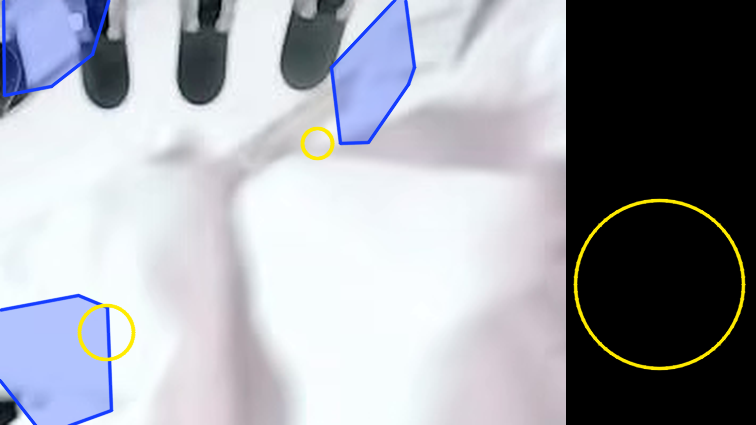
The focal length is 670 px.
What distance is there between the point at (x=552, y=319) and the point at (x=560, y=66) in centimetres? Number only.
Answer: 11.5
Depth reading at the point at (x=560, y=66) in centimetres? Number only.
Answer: 28.8
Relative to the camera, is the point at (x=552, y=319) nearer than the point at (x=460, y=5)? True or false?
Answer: True
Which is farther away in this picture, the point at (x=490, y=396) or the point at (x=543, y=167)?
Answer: point at (x=543, y=167)
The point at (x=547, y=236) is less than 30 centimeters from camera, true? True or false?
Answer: True
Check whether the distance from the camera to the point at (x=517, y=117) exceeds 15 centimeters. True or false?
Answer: True
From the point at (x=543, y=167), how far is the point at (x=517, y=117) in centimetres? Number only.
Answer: 3.1
